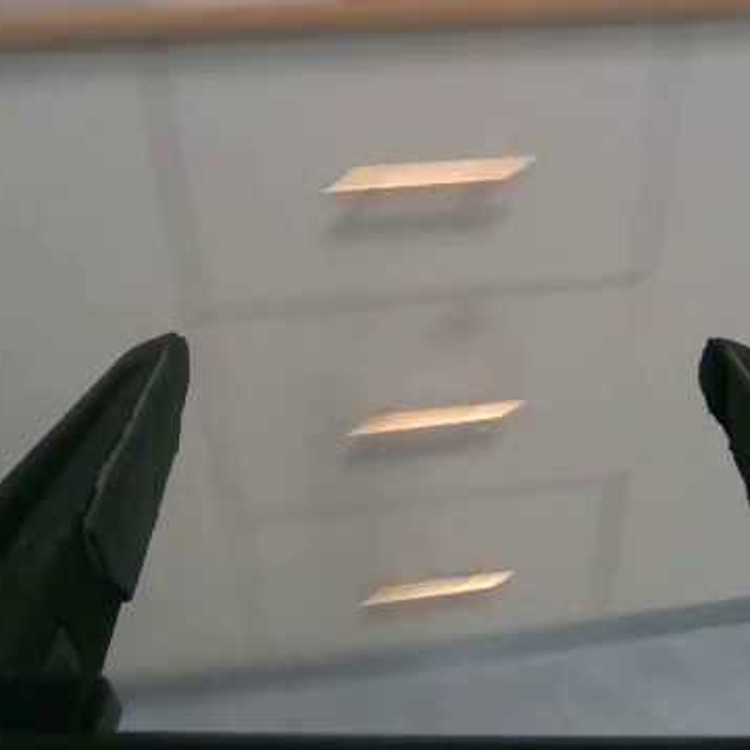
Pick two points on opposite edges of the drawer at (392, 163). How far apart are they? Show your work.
Actual size ≈ 36.7 cm
Edge pixels: (189, 181), (639, 143)
Apparent size = √((639 - 189)² + (181 - 143)²) = 452 px
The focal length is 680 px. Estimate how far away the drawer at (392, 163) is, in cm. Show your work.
Depth = focal length · actual size / apparent size = 680 · 36.7 / 452 = 55.2 cm
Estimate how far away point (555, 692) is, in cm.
83.3
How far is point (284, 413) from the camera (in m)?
0.63
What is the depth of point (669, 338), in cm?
65.4
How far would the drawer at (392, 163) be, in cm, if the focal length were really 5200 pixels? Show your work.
Depth = focal length · actual size / apparent size = 5200 · 36.7 / 452 = 422.2 cm
